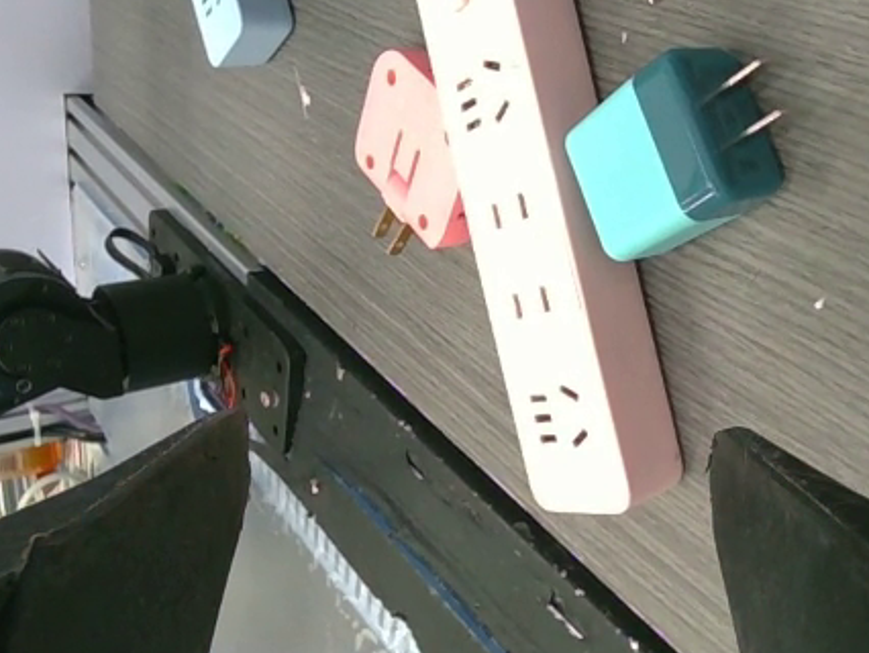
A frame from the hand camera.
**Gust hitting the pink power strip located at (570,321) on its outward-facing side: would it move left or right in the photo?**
left

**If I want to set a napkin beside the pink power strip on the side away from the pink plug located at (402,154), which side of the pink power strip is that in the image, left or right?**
right

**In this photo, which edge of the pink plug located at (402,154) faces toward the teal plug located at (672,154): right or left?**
right

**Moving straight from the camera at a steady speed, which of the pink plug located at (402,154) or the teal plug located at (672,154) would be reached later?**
the pink plug

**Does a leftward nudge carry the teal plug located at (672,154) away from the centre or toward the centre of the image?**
toward the centre

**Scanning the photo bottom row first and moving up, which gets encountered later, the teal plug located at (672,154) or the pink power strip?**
the teal plug

